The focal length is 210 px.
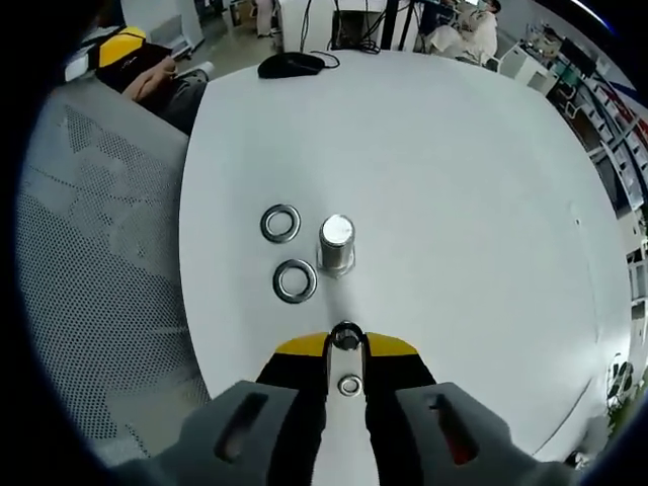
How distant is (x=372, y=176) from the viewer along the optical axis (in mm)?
205

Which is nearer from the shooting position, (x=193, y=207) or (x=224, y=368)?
(x=224, y=368)

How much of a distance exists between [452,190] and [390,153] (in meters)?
0.080

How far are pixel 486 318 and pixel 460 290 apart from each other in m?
0.046

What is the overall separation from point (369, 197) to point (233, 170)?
14.9 cm

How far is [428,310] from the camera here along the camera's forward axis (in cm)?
16.6

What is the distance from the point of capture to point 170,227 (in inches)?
7.79

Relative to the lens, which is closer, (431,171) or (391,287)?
(391,287)

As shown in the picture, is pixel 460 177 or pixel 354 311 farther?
pixel 460 177

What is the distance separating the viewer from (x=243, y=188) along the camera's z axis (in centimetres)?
19.8

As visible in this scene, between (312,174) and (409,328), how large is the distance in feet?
0.553

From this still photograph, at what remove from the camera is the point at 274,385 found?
61mm

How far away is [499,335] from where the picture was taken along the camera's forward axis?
0.157m

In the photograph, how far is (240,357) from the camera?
14.9 cm

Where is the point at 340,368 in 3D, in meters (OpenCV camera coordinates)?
(0.002, 0.102, 0.150)

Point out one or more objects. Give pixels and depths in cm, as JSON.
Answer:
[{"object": "washer", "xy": [345, 335], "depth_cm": 12.8}, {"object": "stud", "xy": [336, 243], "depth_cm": 11.0}, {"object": "table", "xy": [456, 182], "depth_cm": 20.9}]

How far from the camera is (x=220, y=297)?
164 millimetres

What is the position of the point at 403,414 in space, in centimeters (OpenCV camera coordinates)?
(1.9, 5.0, 4.4)
